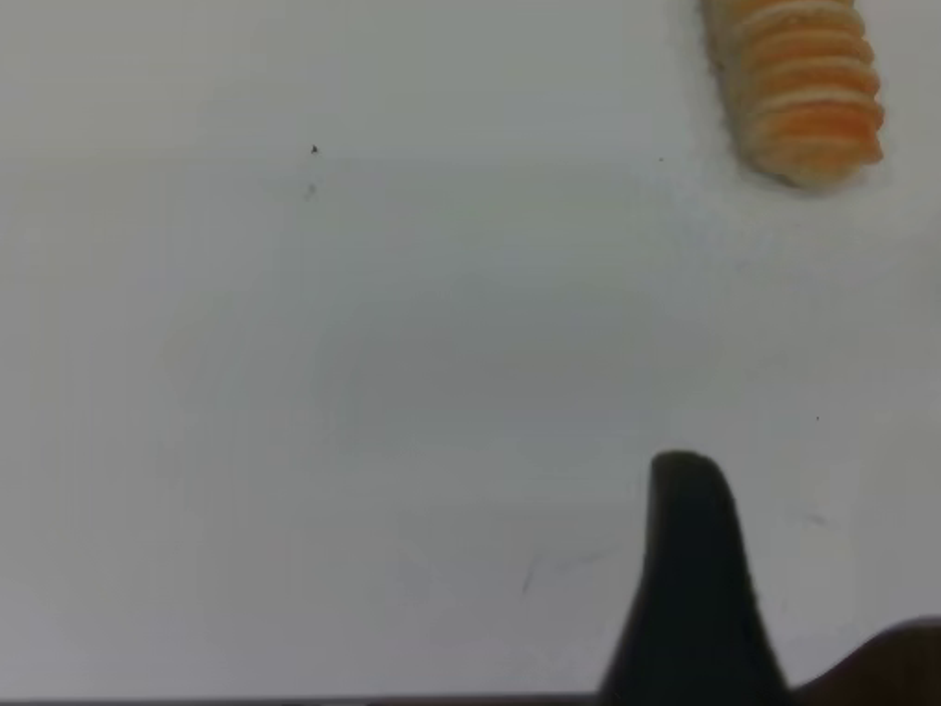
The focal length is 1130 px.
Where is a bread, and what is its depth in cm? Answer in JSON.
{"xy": [795, 39], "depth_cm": 48.0}
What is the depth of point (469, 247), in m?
0.48
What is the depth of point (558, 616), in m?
0.41
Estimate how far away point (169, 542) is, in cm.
41.2
